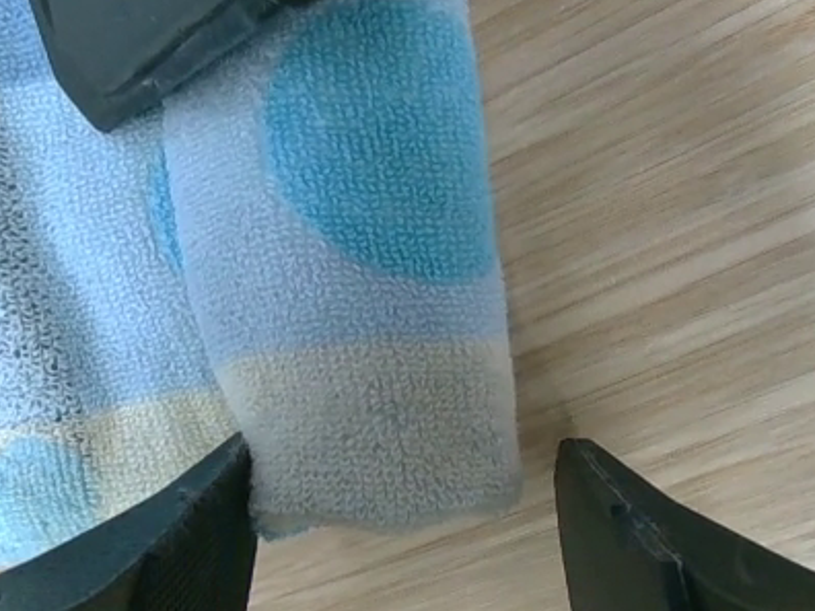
jaw tip to the blue towel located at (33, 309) distance (millimetres) = 78
